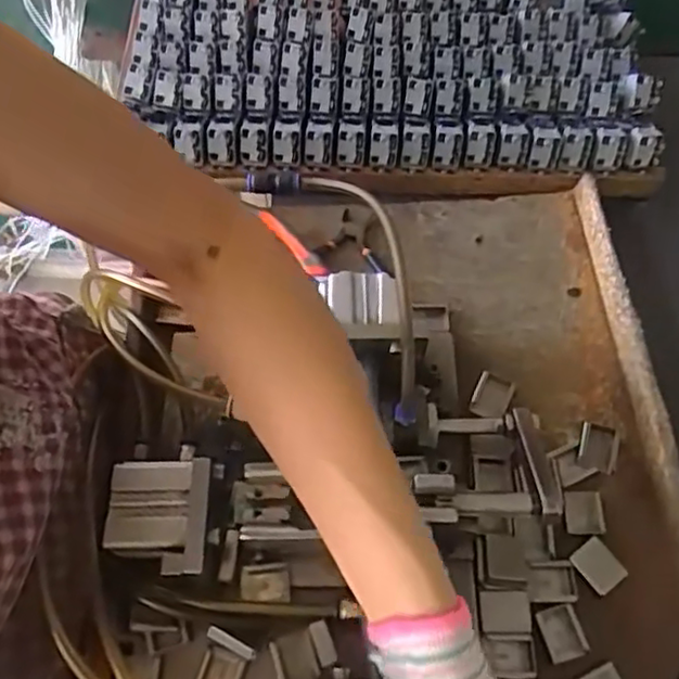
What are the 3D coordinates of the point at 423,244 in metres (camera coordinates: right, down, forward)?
(0.075, -0.085, 0.614)

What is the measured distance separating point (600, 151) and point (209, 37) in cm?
37.7

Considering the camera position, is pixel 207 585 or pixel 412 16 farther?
pixel 412 16

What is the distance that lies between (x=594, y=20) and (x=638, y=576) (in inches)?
20.96

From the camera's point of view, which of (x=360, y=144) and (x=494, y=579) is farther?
(x=360, y=144)

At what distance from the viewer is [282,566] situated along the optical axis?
45.0 centimetres

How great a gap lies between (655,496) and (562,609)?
0.106m

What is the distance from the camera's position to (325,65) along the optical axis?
0.644 metres

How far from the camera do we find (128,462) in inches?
17.56

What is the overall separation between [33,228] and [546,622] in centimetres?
125.3

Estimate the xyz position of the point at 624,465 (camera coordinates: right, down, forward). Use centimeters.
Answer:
(21.1, 9.4, 51.0)

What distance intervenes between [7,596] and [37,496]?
4.9cm

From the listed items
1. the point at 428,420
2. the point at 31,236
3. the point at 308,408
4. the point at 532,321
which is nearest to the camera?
the point at 308,408

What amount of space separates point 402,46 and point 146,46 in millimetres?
239

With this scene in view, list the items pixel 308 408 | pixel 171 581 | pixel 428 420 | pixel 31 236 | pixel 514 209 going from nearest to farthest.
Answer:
1. pixel 308 408
2. pixel 171 581
3. pixel 428 420
4. pixel 514 209
5. pixel 31 236

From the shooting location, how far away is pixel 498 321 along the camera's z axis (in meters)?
0.568

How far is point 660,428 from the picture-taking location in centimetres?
50.2

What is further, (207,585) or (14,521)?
(207,585)

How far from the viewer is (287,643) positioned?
0.437 meters

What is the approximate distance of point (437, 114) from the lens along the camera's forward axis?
0.624 metres

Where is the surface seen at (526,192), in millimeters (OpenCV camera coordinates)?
(172, -135, 634)

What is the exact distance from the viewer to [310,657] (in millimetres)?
430

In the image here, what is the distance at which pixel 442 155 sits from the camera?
1.988ft
